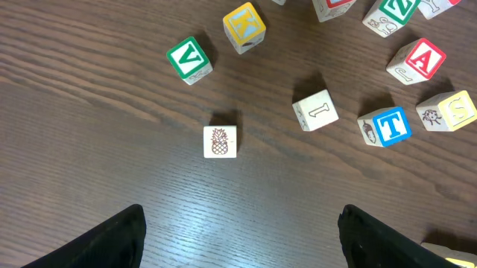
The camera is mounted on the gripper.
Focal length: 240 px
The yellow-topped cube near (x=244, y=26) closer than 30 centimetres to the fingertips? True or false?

true

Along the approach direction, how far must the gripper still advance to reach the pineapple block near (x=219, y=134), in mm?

129 millimetres

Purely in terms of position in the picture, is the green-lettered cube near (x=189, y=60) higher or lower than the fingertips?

higher

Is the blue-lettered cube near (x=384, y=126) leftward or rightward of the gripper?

right

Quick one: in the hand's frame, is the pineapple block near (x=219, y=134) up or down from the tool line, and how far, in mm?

26 millimetres down

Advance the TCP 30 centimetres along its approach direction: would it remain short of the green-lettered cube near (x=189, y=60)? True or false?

false

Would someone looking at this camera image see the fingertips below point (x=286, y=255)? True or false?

false

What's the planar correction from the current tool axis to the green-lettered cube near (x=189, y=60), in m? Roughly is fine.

0.05 metres to the left / 0.04 metres up

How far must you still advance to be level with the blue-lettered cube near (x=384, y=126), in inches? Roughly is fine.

5 inches

